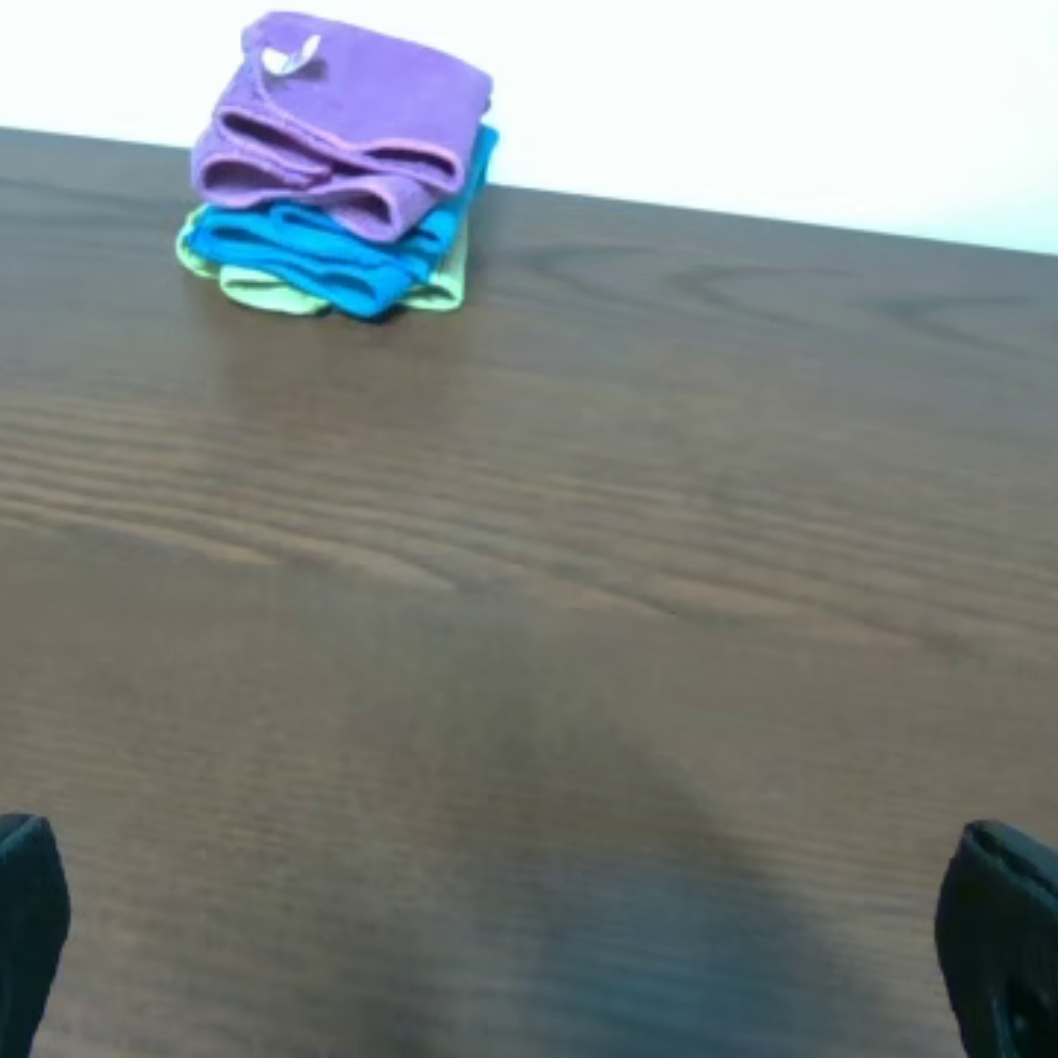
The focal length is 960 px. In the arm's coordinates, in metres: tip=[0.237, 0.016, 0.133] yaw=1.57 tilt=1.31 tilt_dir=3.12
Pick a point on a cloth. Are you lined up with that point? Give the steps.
Cloth: at (348, 119)
Where the gripper would land if lowered vertically: below the image
Gap right in the image ≈ -0.061 m
Gap up in the image ≈ 0.375 m
Image right, in the arm's axes = (cos(yaw), sin(yaw)) = (cos(1.57), sin(1.57)) = (0.001, 1.000)
Image up, in the arm's axes = (-sin(yaw), cos(yaw)) = (-1.000, 0.001)
Move = gap right · image right + gap up · image up = -0.061 · (0.001, 1.000) + 0.375 · (-1.000, 0.001) = (-0.375, -0.061) m
Goal = tip + move = (0.237, 0.016) + (-0.375, -0.061) = (-0.138, -0.045) m
Length of the move = √((-0.375)² + (-0.061)²) = 0.380 m
Lined up (within 0.02 m)? 0.380 ≥ 0.02, so no
